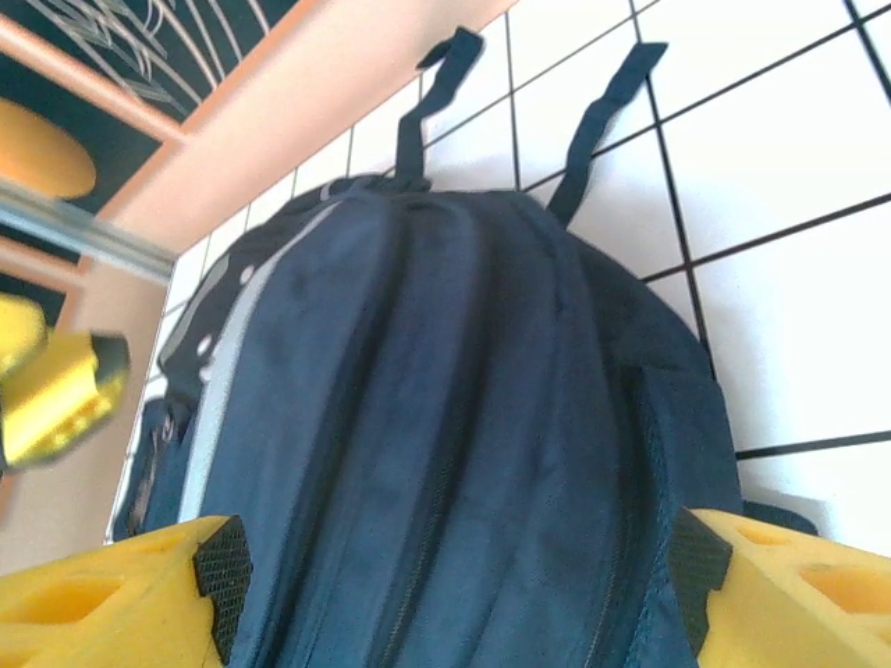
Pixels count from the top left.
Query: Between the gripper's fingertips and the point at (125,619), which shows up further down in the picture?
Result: the point at (125,619)
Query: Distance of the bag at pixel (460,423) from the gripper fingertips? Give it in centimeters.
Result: ~10 cm
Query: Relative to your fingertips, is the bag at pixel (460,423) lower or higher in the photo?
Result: higher
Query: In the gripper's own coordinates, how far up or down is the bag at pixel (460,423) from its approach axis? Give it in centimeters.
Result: down by 4 cm
